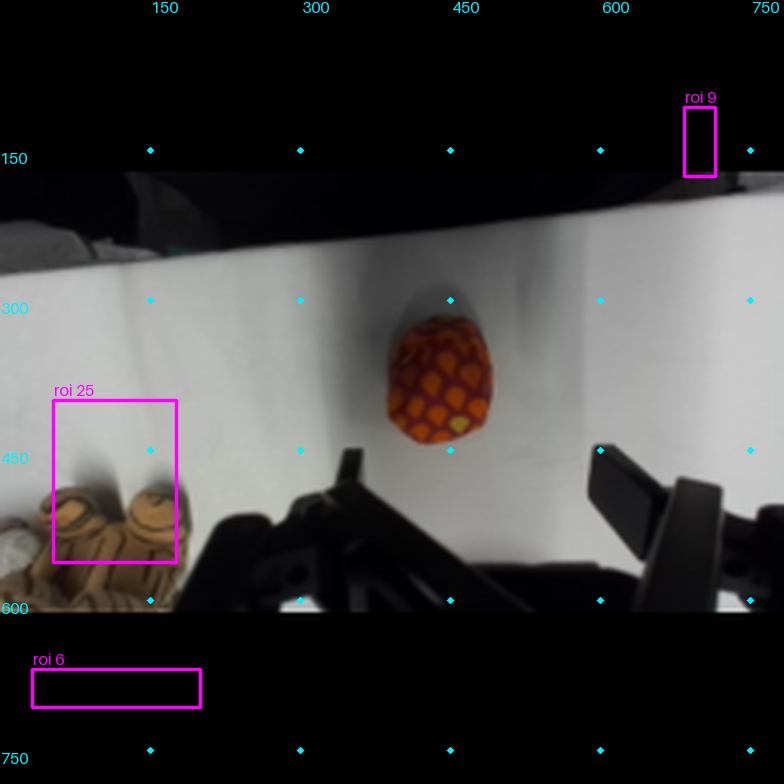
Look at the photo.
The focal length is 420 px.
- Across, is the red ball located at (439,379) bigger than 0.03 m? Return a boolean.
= True
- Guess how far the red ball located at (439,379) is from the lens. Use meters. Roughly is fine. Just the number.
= 0.21
